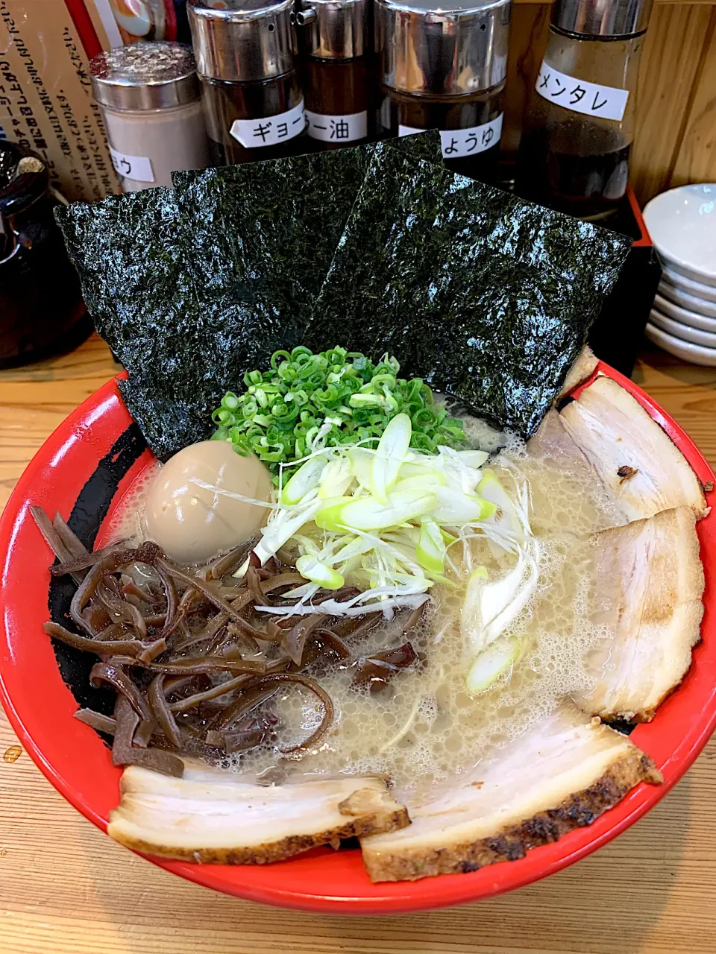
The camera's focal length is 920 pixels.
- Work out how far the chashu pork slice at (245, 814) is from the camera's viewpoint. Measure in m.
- 0.266 m
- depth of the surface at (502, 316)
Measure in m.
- 0.377 m
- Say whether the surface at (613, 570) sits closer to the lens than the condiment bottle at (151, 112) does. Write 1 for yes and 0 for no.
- 1
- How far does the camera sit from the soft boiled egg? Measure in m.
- 0.343 m
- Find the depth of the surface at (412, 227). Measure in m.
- 0.374 m
